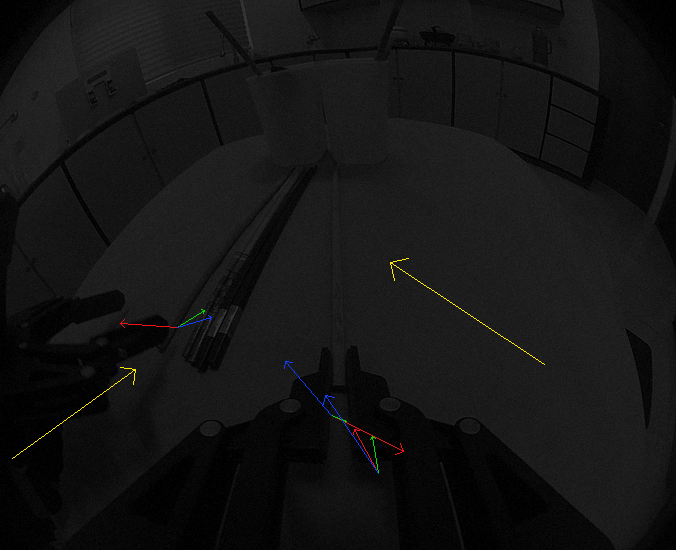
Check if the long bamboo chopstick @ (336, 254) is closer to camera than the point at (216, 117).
Yes.
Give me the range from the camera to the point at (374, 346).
Somewhere near 0.126 meters.
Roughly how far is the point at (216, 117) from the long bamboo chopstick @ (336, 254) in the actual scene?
Roughly 1.517 meters in a straight line.
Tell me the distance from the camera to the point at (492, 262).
Looks like 0.150 meters.
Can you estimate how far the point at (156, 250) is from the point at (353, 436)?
I get 0.251 meters.
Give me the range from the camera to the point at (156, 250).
Roughly 0.214 meters.
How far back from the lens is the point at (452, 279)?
I'd estimate 0.146 meters.
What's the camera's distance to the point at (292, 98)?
The depth is 0.207 meters.
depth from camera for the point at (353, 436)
It's roughly 0.070 meters from the lens.
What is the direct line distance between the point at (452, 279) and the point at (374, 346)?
It's about 0.064 meters.
